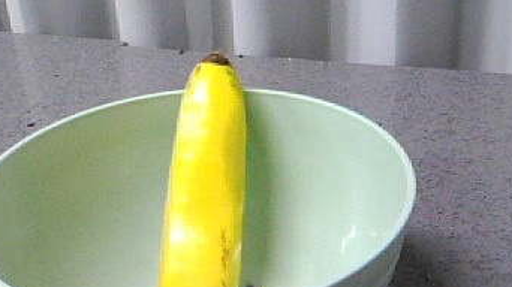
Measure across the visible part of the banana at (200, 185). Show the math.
True span ≈ 3.8 cm
Edges: (170, 183), (244, 190)
Span in the image = √((244 − 170)² + (190 − 183)²) = 74 px
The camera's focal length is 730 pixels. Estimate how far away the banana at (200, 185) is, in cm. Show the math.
Depth = focal length × true span / span in the image = 730 × 3.8 / 74 = 37.5 cm
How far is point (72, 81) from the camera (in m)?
0.697
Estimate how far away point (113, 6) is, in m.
0.798
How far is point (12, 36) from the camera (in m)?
0.827
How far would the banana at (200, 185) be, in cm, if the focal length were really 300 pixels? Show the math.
Depth = focal length × true span / span in the image = 300 × 3.8 / 74 = 15.4 cm
